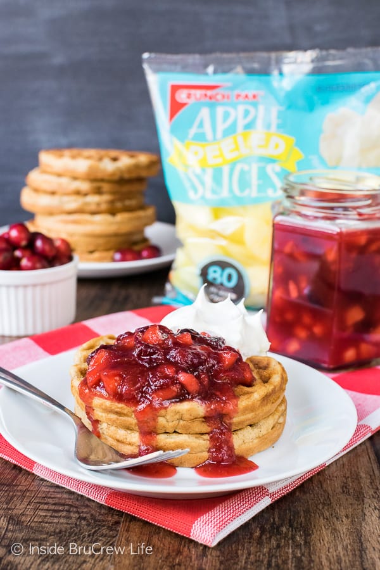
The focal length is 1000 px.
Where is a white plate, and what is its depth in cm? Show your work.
Position in the image: (139, 266)
Endpoints: (78, 276), (178, 239)
Span in pixels = sqrt((178 - 78)**2 + (276 - 239)**2) = 107 px
Physical span ~ 8.0 cm
Depth = focal length * physical span / span in pixels = 1000 * 8.0 / 107 = 74.8 cm
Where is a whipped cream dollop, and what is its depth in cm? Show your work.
Position in the image: (223, 323)
Endpoints: (170, 313), (267, 338)
Span in pixels = sqrt((267 - 170)**2 + (338 - 313)**2) = 100 px
Physical span ~ 5.0 cm
Depth = focal length * physical span / span in pixels = 1000 * 5.0 / 100 = 50.0 cm
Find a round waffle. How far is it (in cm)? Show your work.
Position in the image: (192, 413)
Endpoints: (76, 411), (285, 415)
Span in pixels = sqrt((285 - 76)**2 + (415 - 411)**2) = 209 px
Physical span ~ 9.3 cm
Depth = focal length * physical span / span in pixels = 1000 * 9.3 / 209 = 44.5 cm
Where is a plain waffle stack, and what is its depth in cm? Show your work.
Position in the image: (91, 199)
Endpoints: (21, 190), (153, 206)
Span in pixels = sqrt((153 - 21)**2 + (206 - 190)**2) = 133 px
Physical span ~ 10.0 cm
Depth = focal length * physical span / span in pixels = 1000 * 10.0 / 133 = 75.2 cm
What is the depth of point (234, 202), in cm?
67.3
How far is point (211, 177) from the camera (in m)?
0.675
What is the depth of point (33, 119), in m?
0.922
